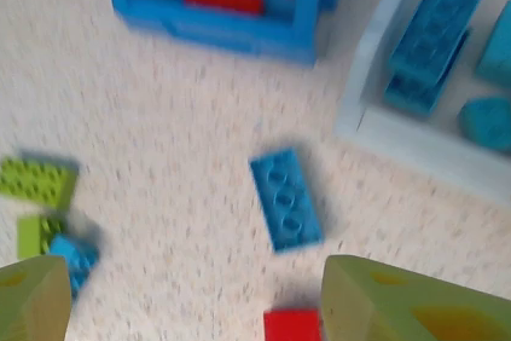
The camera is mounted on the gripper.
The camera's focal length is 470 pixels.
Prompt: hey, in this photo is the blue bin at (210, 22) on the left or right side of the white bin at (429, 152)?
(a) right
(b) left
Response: (b)

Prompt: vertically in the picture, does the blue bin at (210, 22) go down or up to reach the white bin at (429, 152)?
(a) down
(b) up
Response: (a)

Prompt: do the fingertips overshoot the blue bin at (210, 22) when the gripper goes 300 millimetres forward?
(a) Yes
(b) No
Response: (a)

